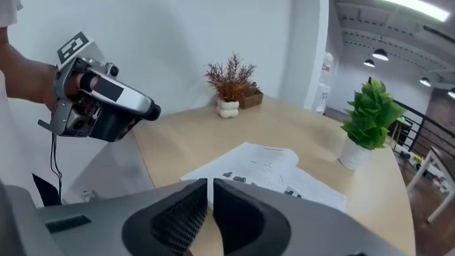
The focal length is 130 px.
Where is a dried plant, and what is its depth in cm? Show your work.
Position in the image: (231, 78)
Edges: (208, 64), (247, 88)
Size in the image = sqrt((247 - 208)^2 + (88 - 64)^2) = 46 px
True size: about 19.9 cm
Depth = focal length * true size / size in the image = 130 * 19.9 / 46 = 56.2 cm
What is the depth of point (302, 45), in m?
1.105
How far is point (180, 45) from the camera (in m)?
0.552
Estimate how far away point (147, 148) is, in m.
0.395
